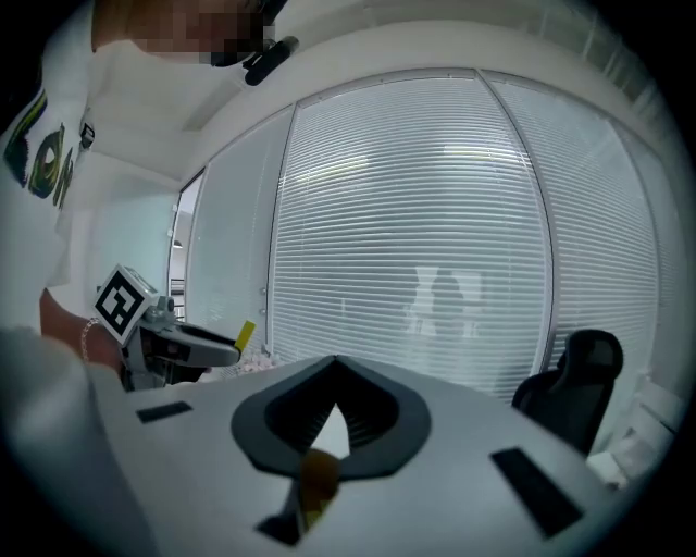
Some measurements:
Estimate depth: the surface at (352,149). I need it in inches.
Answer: 24.0 inches
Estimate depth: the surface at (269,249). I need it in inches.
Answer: 29.0 inches
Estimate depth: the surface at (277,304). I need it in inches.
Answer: 27.6 inches
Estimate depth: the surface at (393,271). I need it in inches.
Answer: 20.9 inches
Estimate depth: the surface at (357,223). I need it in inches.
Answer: 23.1 inches
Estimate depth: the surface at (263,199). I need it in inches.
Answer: 30.7 inches
